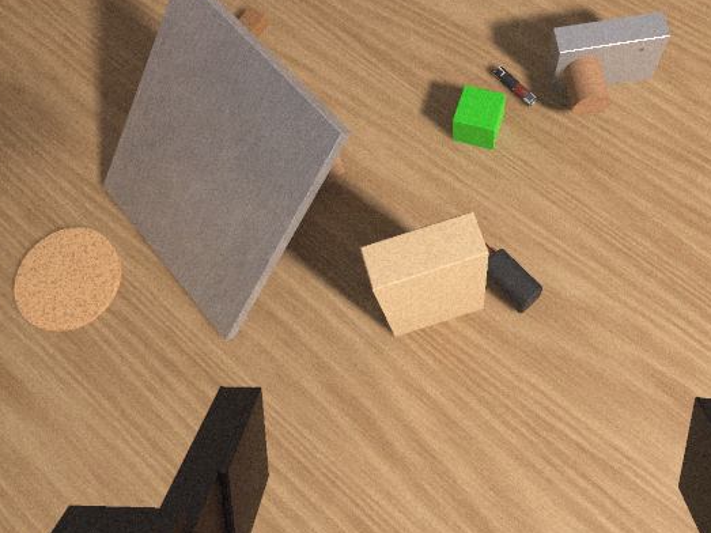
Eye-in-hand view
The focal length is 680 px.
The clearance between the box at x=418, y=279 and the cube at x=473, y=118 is 0.111 metres.
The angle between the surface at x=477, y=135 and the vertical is 0°.
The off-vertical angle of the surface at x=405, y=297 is 0°.
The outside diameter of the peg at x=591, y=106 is 0.030 metres.
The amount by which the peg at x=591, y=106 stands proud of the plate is 0.036 metres.
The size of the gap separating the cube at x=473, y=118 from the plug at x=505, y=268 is 0.087 metres.
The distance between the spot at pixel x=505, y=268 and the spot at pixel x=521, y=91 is 0.166 metres.
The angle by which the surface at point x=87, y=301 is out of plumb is 90°.
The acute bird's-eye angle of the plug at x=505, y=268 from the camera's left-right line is 49°.
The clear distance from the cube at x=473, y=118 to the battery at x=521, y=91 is 0.019 metres.
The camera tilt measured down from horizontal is 70°.
